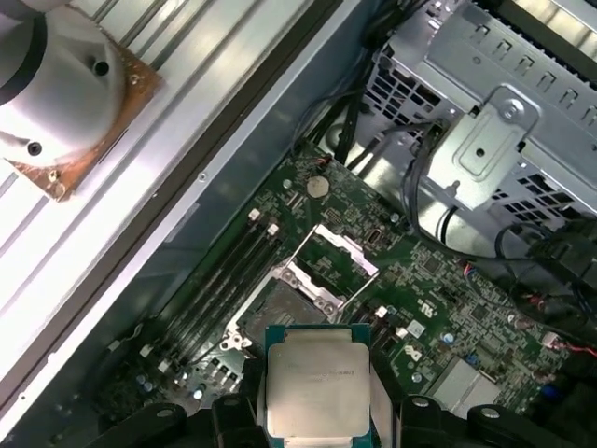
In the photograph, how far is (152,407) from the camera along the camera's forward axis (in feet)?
0.35

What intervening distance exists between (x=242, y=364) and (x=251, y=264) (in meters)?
0.09

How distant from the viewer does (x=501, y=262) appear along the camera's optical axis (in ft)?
1.02

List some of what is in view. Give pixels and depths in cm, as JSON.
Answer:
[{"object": "cpu", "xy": [316, 387], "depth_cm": 15.1}]

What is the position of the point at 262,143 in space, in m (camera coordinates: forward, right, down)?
(0.255, -0.023, -0.058)

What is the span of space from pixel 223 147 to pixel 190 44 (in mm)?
241

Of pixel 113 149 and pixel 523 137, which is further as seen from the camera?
pixel 113 149

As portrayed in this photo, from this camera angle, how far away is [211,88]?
36.1 cm

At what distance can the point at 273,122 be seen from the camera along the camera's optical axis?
0.805 ft

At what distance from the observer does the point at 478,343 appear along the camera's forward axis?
323 mm

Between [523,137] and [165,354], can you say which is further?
[165,354]

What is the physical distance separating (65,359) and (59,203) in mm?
228

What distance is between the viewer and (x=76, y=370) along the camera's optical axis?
23.9 cm

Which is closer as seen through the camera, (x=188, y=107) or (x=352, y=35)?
(x=352, y=35)

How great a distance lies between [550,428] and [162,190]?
0.33 m

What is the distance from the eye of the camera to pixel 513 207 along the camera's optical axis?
0.33 meters

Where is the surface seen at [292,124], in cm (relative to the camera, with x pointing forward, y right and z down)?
(29.1, -0.3, -8.1)

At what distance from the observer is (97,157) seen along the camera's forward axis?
35.3cm
